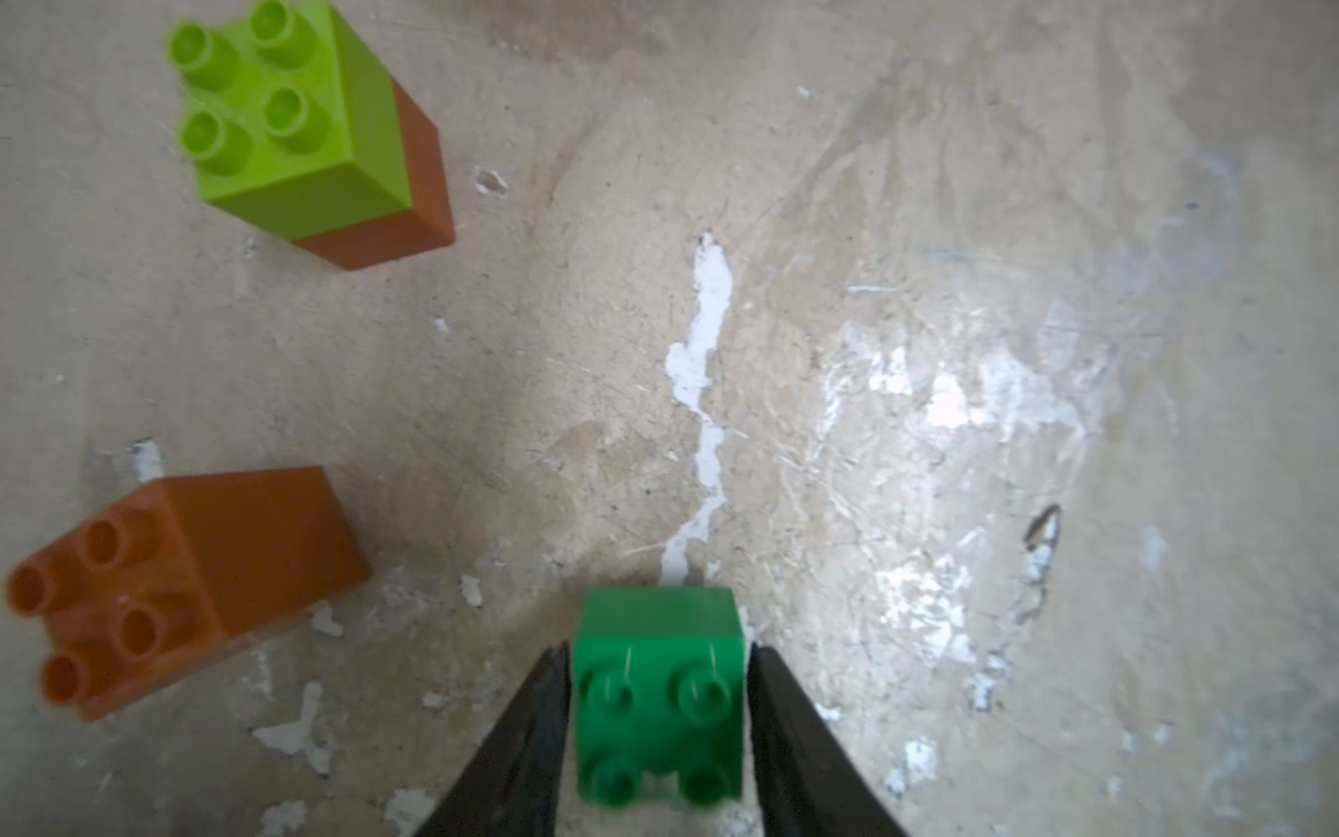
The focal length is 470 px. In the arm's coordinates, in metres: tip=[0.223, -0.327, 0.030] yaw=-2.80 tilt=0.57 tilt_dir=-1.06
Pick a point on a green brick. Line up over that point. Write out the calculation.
Green brick: at (659, 695)
Where the gripper would land: (665, 675)
Error right in the picture ≈ 0.000 m
Error up in the picture ≈ 0.001 m
Picture right, in the arm's axes = (cos(yaw), sin(yaw)) = (cos(-2.80), sin(-2.80)) = (-0.942, -0.335)
Picture up, in the arm's axes = (-sin(yaw), cos(yaw)) = (0.335, -0.942)
Move = error right × picture right + error up × picture up = 0.000 × (-0.942, -0.335) + 0.001 × (0.335, -0.942) = (0.000, -0.001) m
New position = tip + move = (0.223, -0.327) + (0.000, -0.001) = (0.223, -0.328) m
Distance to move = √(0.000² + (-0.001)²) = 0.001 m
Lined up before moving (within 0.02 m)? 0.001 < 0.02, so yes
